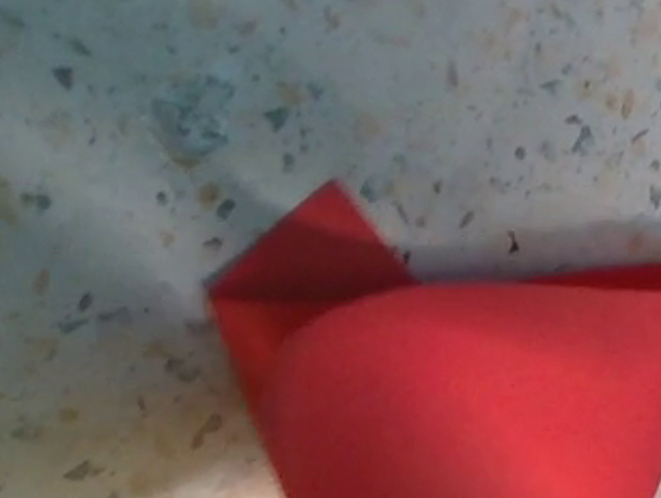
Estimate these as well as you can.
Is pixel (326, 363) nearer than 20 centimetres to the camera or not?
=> Yes.
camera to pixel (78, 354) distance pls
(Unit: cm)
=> 8.9 centimetres.
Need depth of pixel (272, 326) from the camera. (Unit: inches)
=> 3.7 inches.
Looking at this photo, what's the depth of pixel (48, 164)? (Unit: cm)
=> 7.9 centimetres.
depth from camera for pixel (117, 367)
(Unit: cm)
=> 9.1 centimetres.
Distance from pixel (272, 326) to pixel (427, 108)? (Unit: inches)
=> 1.2 inches.
